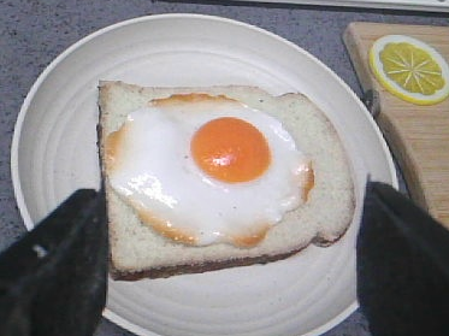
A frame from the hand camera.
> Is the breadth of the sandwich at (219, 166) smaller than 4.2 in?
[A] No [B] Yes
[A] No
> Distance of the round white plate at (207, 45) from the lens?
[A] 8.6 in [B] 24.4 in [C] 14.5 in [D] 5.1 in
[C] 14.5 in
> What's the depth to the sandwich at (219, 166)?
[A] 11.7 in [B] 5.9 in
[A] 11.7 in
